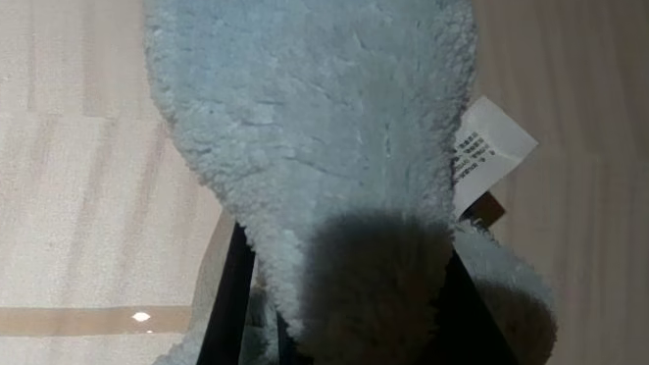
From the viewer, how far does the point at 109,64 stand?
23.7 centimetres

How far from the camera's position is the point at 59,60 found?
235 millimetres

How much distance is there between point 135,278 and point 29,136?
66mm

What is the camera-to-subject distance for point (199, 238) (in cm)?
22.4

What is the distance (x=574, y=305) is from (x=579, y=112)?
0.074 metres

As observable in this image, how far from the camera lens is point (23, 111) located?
0.228 metres

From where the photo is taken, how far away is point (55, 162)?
22.5cm

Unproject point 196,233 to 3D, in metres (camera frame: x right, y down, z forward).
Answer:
(-0.046, 0.018, 0.224)

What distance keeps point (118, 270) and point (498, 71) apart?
0.531 feet

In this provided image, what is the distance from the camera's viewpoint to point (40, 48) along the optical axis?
235 millimetres

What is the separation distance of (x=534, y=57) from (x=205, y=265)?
0.151m

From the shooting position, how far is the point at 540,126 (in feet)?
0.815

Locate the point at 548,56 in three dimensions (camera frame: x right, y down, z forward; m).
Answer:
(0.088, -0.049, 0.256)

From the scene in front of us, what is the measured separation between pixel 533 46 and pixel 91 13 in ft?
0.568

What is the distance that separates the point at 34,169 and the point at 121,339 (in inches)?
2.74

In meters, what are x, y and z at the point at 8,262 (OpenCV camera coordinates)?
(-0.111, 0.028, 0.214)

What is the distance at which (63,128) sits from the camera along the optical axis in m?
0.228

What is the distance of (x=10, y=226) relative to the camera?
0.218 metres
